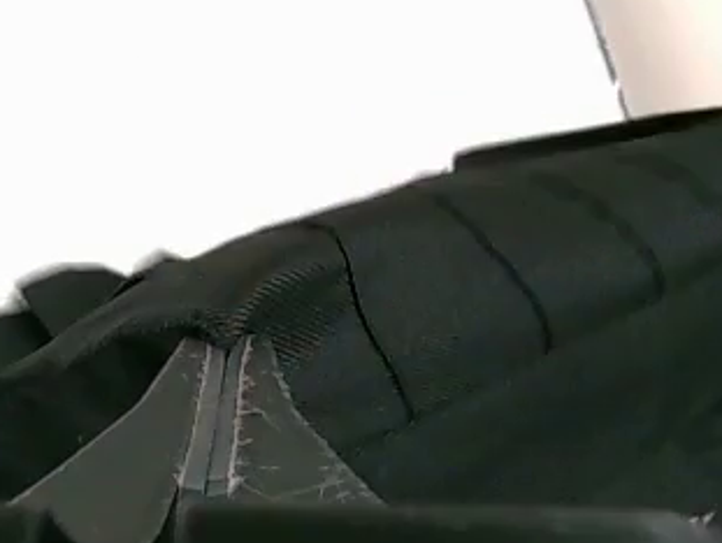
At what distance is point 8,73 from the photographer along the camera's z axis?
43.5 cm

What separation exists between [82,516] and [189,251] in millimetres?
422

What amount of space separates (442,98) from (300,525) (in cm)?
64.2

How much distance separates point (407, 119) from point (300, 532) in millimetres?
608

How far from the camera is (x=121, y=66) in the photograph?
48.1 centimetres

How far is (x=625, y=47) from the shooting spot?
920mm

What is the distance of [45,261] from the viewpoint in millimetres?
432

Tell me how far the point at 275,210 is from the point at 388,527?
0.506 metres

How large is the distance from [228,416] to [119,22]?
1.404 feet

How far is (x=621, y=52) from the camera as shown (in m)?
0.925

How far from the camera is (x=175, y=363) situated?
125mm

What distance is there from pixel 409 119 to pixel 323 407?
46.9cm

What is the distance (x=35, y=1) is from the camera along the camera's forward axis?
1.491 feet

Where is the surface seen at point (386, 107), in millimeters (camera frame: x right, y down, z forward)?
(16, -110, 617)

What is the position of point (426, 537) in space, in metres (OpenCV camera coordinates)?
(0.002, 0.010, 0.034)

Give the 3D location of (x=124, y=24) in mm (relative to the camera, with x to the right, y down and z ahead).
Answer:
(-130, -136, 488)

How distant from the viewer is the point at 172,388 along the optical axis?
0.114 metres

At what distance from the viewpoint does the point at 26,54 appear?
44.5cm
